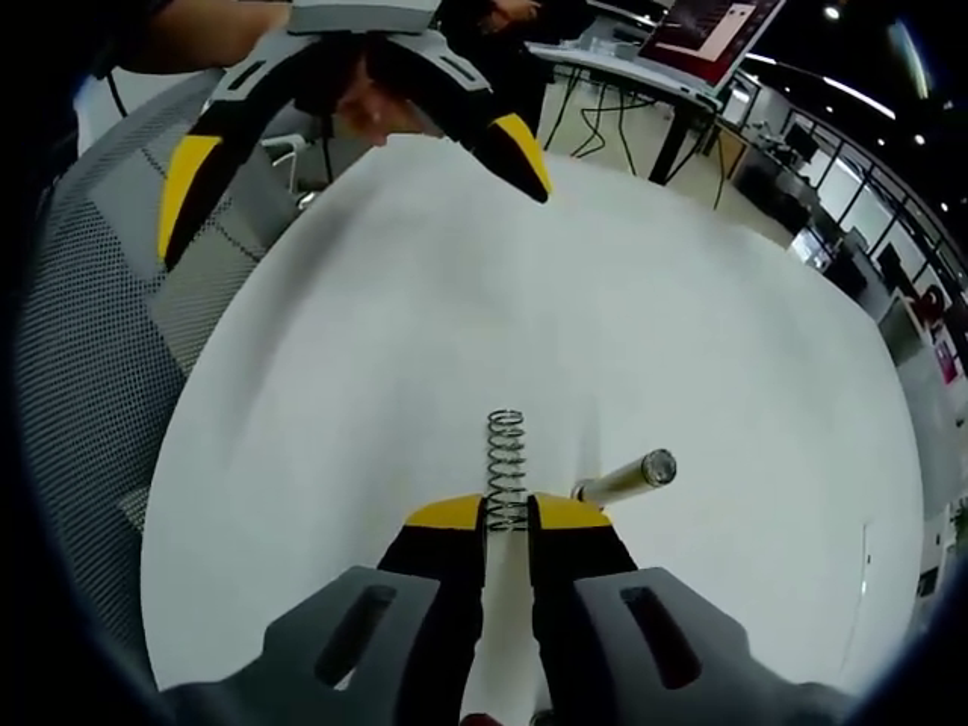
### Does reaching the upright pin with the camera take a longer move than reaching the spring?
no

### Suppose you list the objects from nearest to farthest relative to the camera. Is the upright pin listed later than the spring?
no

